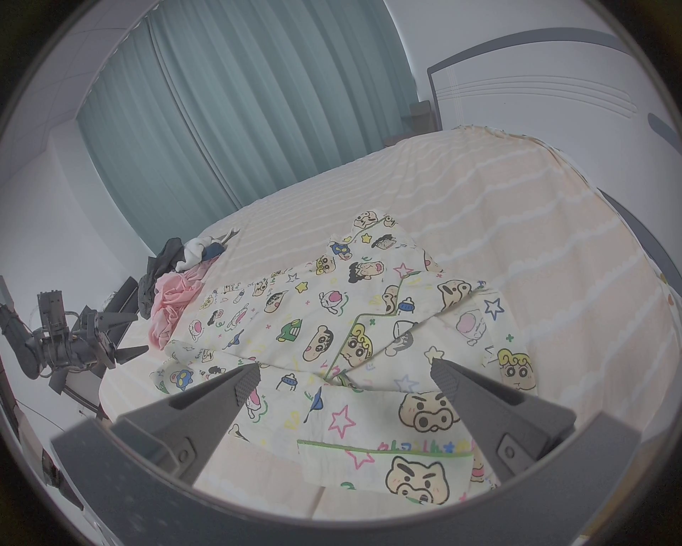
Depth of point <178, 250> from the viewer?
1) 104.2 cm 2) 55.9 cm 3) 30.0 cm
2
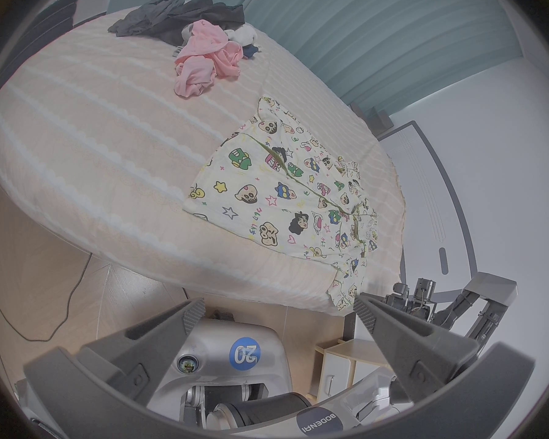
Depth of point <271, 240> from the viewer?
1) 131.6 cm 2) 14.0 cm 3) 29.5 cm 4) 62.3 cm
3
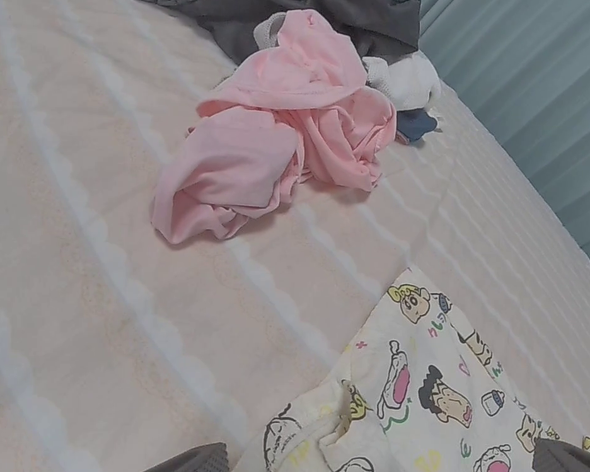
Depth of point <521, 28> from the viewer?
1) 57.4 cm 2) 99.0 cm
2
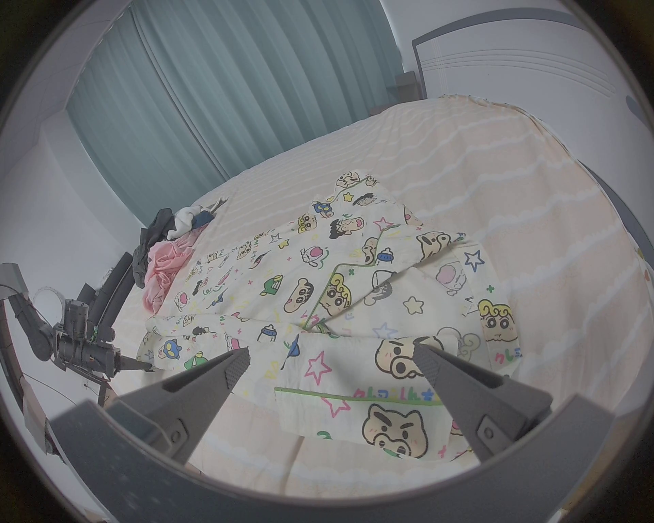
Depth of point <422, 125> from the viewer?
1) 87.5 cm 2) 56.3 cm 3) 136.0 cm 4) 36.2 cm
4
